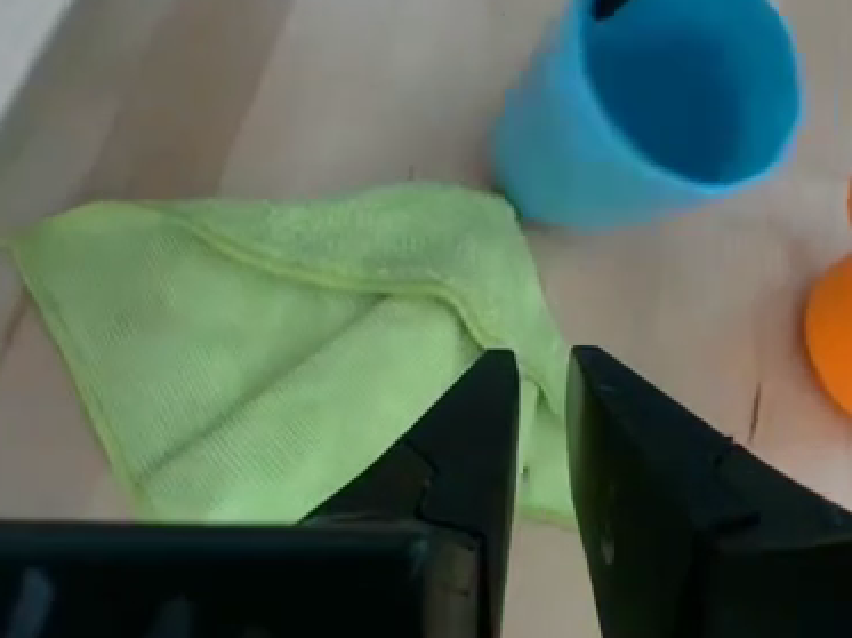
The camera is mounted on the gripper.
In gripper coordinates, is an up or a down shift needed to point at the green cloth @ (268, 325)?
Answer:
down
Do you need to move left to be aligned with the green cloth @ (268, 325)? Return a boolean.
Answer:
true
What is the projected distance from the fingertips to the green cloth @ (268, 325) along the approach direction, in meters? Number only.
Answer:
0.147
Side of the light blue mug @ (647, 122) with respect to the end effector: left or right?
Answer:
right
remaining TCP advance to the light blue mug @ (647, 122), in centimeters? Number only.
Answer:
19.8
